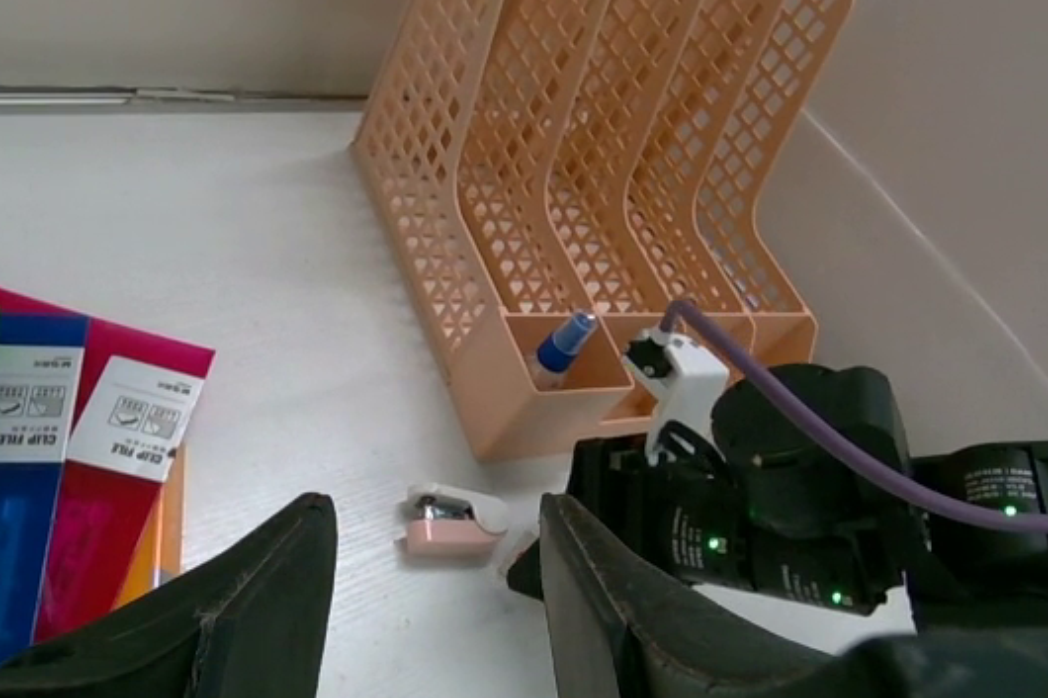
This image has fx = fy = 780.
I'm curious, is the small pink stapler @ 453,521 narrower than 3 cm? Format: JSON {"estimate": false}
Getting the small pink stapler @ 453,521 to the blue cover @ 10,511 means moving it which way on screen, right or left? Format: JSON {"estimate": "left"}
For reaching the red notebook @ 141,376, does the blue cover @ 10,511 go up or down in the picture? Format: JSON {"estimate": "up"}
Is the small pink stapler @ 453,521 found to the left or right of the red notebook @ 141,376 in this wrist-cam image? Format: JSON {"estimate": "right"}
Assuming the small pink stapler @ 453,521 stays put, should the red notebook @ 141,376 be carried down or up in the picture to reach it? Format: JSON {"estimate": "down"}
